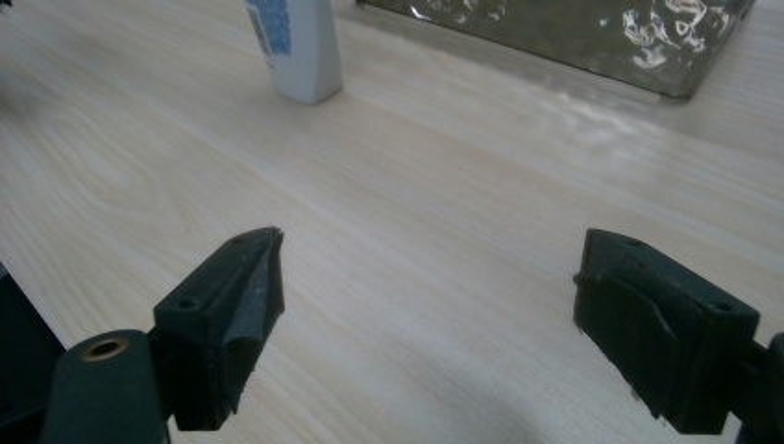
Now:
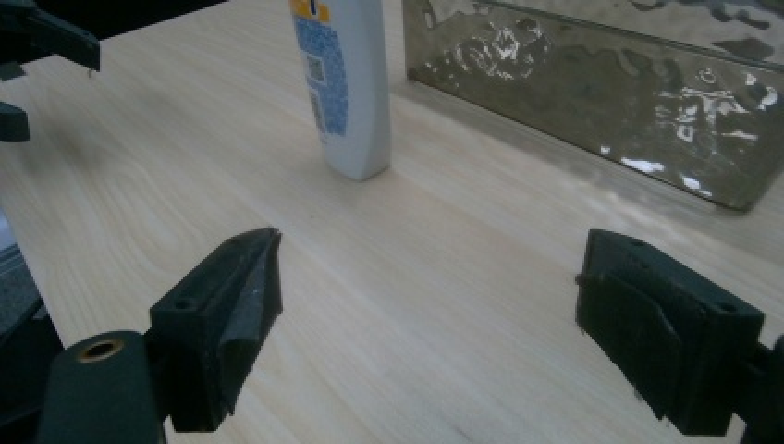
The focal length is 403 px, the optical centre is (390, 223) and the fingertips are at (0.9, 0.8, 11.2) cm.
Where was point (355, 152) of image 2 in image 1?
[304, 73]
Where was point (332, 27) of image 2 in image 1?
out of view
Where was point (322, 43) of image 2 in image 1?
out of view
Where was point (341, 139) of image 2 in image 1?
[287, 60]
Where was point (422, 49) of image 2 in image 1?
out of view
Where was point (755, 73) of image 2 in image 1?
out of view
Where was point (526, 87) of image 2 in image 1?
[477, 2]
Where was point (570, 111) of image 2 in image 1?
[519, 19]
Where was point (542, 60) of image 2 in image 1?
out of view
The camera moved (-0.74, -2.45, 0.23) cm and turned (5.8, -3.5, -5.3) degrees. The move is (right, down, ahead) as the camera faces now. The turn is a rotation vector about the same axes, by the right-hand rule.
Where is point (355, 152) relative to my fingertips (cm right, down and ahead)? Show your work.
Same point in image 1: (304, 73)
Lens distortion: small
Corrected for the turn = (304, 73) rotated by (-5.8, 3.5, 5.3) degrees = (343, 113)
Parallax in y = 113 - 152 = -39 px
Pixels from centre = 113 - 223 = -110 px
Depth = (focal length * move down - pixels from centre * move ahead) / parallax = (403 * (-2.45) - (-110) * 0.23) / (-39) = (-987.35 - (-25.3)) / (-39) = -962.05 / (-39) = 24.7 cm
Right of the camera = (x - centre x) * depth / focal length = (355 - 390) * 24.7 / 403 = -2.1 cm
Down from the camera = (y - centre y) * depth / focal length = (152 - 223) * 24.7 / 403 = -4.4 cm
Offset = (right, down, depth) - fingertips = (-2.1, -4.4, 24.7) - (0.9, 0.8, 11.2) = (-3.0, -5.2, 13.5) cm
Between the fingers? no
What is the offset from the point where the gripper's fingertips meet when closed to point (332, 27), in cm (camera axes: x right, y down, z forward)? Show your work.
Same point in image 1: out of view, so can't triangulate
Estimated depth ≈ 18.7 cm
Right of the camera = (x - centre x) * depth / focal length = (332 - 390) * 18.7 / 403 = -2.7 cm
Down from the camera = (y - centre y) * depth / focal length = (27 - 223) * 18.7 / 403 = -9.1 cm
Offset = (right, down, depth) - fingertips = (-2.7, -9.1, 18.7) - (0.9, 0.8, 11.2) = (-3.6, -9.9, 7.5) cm
Between the fingers? no
